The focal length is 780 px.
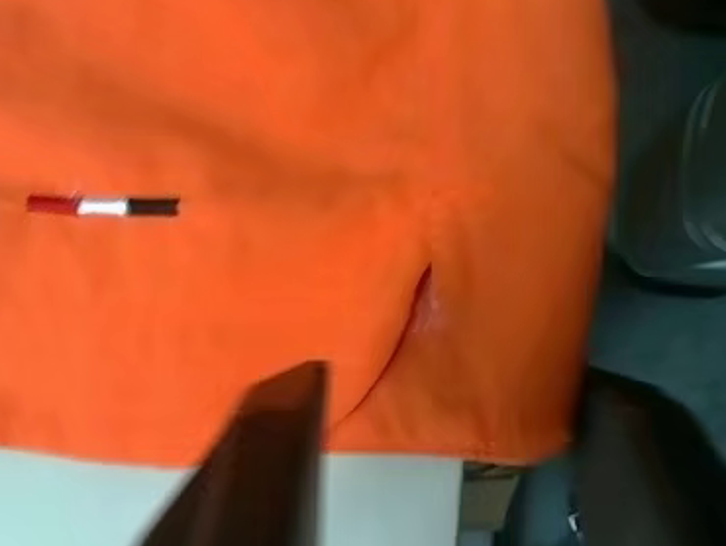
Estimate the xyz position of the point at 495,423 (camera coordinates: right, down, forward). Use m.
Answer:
(0.018, 0.021, 0.105)

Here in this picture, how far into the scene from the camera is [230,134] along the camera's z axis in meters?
0.14

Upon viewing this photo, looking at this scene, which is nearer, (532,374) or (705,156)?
(532,374)

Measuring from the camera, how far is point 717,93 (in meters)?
0.35

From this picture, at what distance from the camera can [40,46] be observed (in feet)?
0.52

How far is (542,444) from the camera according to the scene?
0.10 m

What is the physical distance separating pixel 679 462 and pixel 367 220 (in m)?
0.06

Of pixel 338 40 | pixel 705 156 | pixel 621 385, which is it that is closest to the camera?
pixel 621 385

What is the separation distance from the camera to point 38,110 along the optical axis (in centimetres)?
15.6

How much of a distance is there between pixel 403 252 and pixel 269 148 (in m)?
0.03

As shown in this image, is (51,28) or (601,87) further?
(51,28)

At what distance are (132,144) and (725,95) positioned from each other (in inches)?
11.16

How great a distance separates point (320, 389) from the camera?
0.294 ft

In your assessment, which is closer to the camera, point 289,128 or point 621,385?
point 621,385

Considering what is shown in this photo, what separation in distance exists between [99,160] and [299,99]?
45 millimetres

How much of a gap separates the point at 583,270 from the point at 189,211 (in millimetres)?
72

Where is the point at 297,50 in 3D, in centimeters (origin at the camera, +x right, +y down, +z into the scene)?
(-1.1, -3.7, 13.2)

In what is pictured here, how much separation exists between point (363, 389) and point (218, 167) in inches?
1.95

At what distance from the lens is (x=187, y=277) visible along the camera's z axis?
14.2cm

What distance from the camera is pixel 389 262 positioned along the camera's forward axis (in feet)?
0.38

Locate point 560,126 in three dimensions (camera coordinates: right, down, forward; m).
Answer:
(0.026, -0.019, 0.104)

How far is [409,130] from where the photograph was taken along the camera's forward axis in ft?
0.39

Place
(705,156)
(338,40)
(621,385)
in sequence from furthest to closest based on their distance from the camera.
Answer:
(705,156)
(338,40)
(621,385)
